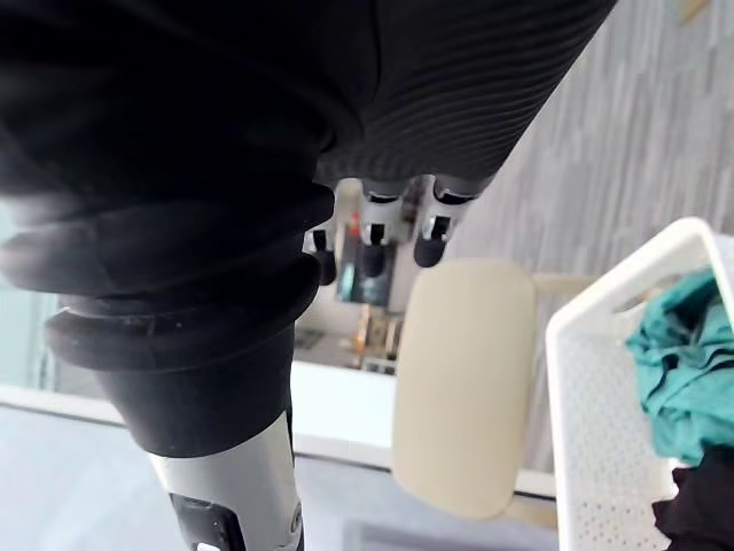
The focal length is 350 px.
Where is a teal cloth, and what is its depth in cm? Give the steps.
Location: (681, 347)
Edge pixels: (669, 289), (704, 447)
Size in the image = √((704 − 669)² + (447 − 289)²) = 162 px
Real size ≈ 15.2 cm
Depth = focal length × real size / size in the image = 350 × 15.2 / 162 = 32.8 cm
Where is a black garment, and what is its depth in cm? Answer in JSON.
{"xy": [696, 519], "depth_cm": 28.8}
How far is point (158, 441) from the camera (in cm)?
6.5
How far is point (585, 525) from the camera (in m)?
0.39
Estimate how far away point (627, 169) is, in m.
1.03
